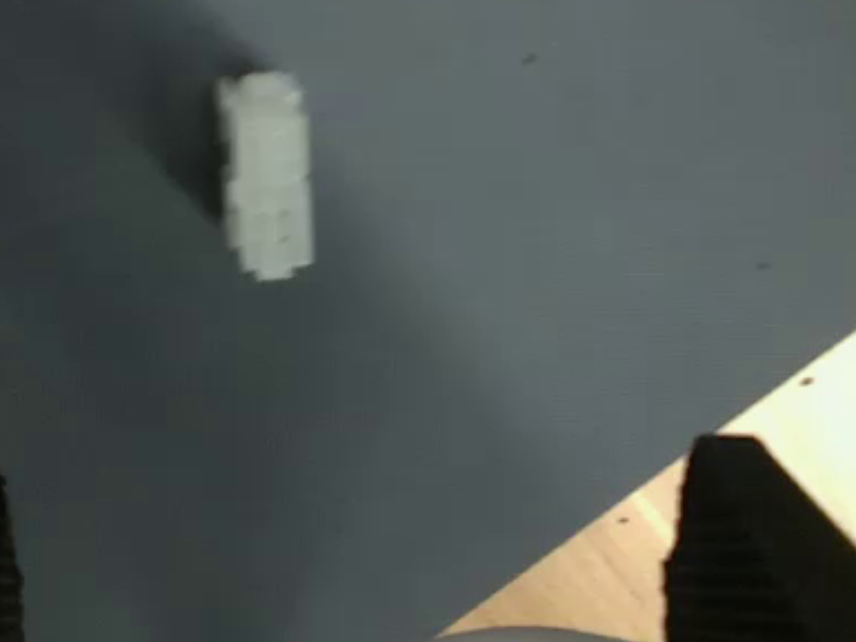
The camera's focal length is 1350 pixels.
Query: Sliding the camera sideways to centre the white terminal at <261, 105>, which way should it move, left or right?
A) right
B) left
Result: B
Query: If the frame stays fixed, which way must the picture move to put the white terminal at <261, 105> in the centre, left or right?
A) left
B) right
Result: B
